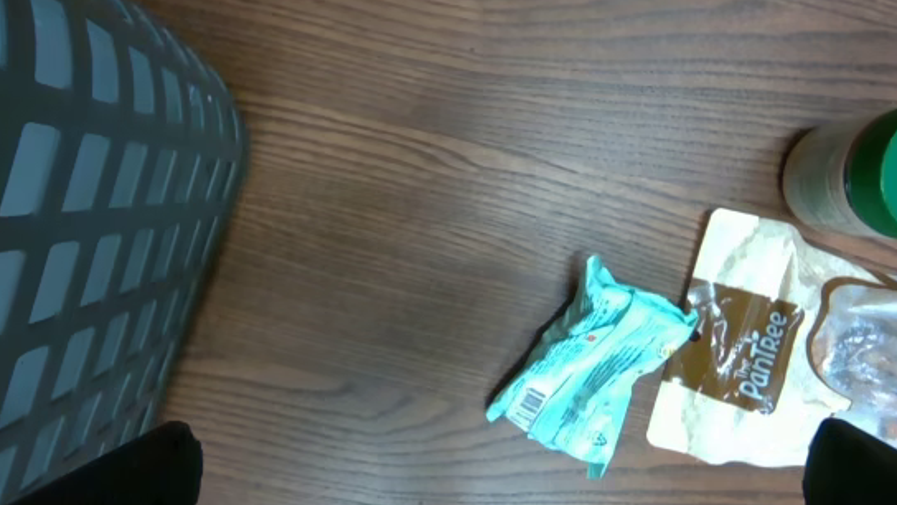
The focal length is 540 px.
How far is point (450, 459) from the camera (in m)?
0.349
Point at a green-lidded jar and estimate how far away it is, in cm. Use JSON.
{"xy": [896, 174], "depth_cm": 24.7}
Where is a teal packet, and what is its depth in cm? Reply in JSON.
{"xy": [620, 330], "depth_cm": 30.7}
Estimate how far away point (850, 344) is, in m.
0.318
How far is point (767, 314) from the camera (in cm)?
32.8
